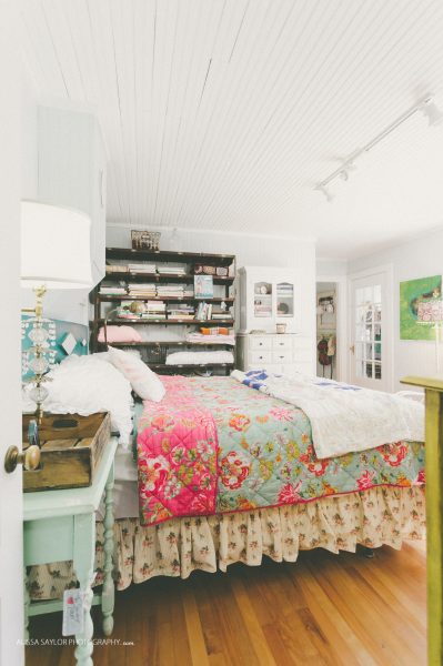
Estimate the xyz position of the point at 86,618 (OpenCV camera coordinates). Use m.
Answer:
(-0.33, 0.69, 0.84)

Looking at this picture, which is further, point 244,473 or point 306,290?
point 306,290

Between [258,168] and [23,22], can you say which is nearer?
[23,22]

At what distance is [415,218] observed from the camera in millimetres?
4070

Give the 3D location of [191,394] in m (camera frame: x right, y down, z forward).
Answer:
(-0.21, 0.42, 2.37)

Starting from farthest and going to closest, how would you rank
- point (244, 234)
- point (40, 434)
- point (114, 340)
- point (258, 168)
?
point (244, 234) → point (114, 340) → point (258, 168) → point (40, 434)

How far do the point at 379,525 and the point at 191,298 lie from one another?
3019 millimetres

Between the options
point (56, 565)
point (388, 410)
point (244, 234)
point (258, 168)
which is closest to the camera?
point (56, 565)

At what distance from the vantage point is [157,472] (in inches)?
58.2

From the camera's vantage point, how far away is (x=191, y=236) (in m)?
4.60

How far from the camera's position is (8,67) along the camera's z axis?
2.16ft

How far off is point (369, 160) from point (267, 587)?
295 cm

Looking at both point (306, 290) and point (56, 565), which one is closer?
point (56, 565)

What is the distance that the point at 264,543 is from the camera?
5.42 ft

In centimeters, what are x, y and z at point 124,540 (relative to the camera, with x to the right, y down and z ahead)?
(-42, 90, 151)

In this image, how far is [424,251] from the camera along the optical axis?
4668mm

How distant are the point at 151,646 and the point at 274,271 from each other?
3949mm

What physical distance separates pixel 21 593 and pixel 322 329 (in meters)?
7.09

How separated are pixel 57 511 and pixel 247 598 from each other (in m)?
1.16

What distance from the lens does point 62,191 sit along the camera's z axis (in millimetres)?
1943

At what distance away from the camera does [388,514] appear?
1798 millimetres

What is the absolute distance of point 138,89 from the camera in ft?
6.40

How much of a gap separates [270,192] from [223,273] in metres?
1.21
